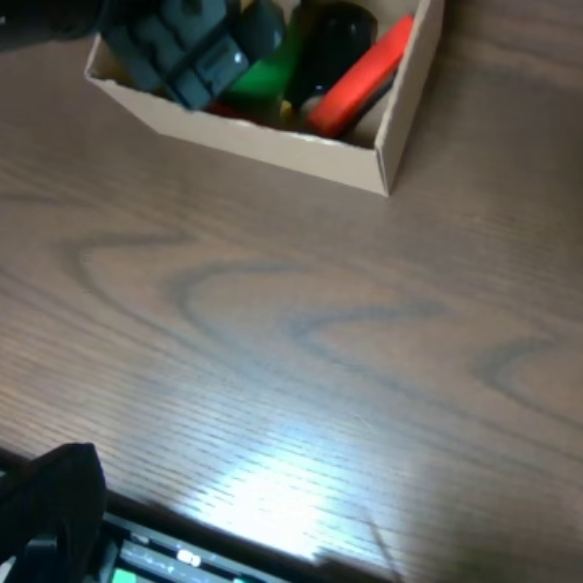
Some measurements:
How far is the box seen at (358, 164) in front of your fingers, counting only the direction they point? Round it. It's 25 centimeters.
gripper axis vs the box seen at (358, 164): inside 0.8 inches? Yes.
